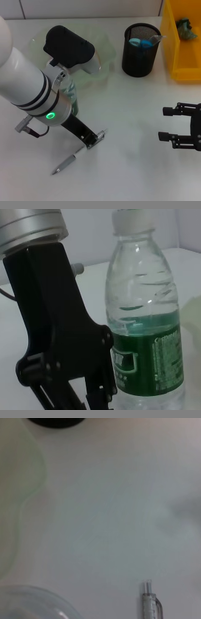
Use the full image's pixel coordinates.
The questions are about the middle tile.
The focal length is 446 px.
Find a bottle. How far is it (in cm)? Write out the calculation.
Pixel: (144, 314)
Edges: (106, 317), (178, 310)
Apparent size = √((178 − 106)² + (317 − 310)²) = 72 px
True size ≈ 5.8 cm
Distance = focal length × true size ÷ apparent size = 446 × 5.8 ÷ 72 = 35.9 cm
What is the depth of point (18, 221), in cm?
30.6
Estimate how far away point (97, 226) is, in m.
0.935
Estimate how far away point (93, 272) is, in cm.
89.6
